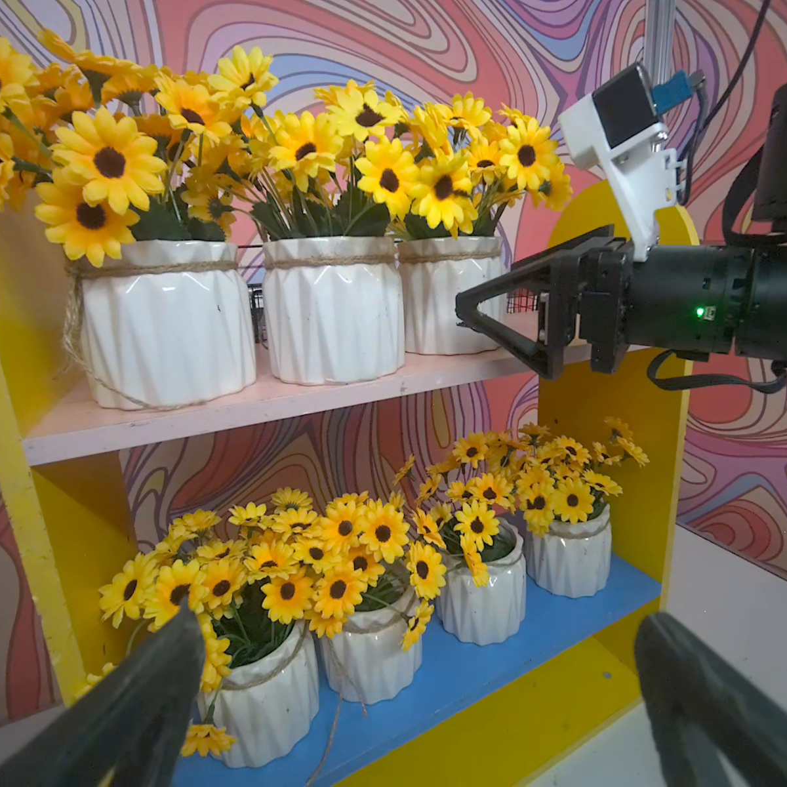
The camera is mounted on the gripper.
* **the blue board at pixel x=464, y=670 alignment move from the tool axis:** right by 1.6in, down by 11.7in
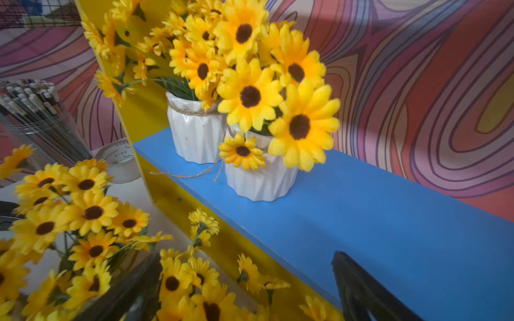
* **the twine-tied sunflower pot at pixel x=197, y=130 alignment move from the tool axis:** left by 2.6in, up by 0.8in
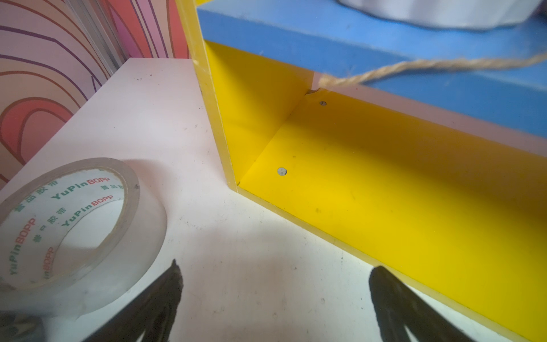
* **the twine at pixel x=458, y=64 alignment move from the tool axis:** right by 2.2in, up by 3.5in
